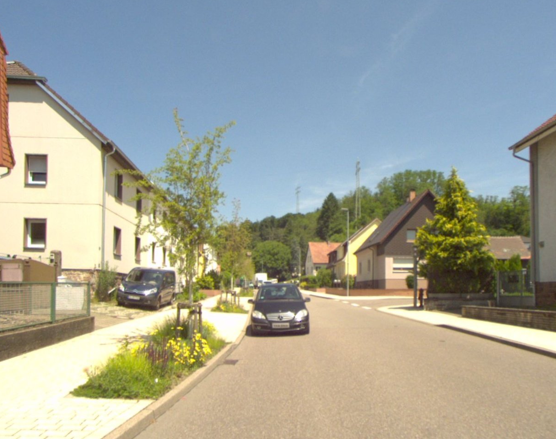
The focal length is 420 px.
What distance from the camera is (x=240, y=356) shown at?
9437mm

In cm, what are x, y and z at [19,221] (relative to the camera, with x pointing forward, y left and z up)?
(1853, 1108, -20)

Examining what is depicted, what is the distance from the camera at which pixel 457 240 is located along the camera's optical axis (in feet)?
62.0

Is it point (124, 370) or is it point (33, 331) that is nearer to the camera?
point (124, 370)

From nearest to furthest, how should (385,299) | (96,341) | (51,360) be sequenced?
(51,360) → (96,341) → (385,299)

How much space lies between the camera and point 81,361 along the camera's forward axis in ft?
25.9

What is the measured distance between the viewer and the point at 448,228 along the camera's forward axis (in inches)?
770

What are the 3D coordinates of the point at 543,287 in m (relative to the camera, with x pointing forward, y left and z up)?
(16.12, -10.55, -2.71)

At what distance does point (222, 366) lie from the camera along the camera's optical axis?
8.21 m

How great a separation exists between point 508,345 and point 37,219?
18.5 metres

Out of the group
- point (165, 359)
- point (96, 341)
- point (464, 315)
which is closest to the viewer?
point (165, 359)

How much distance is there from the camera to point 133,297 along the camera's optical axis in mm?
18171

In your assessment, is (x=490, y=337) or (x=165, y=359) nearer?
(x=165, y=359)

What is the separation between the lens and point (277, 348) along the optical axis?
1054 centimetres

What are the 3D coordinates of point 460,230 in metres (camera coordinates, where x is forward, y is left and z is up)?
(19.66, -8.60, -0.60)

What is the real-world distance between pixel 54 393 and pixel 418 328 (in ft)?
38.4

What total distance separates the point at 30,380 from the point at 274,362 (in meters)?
4.48

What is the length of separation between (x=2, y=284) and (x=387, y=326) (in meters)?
12.2

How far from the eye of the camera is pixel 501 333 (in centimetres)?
1143

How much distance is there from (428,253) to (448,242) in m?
1.02

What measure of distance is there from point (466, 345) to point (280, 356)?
192 inches

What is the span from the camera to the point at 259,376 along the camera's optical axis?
7.30m
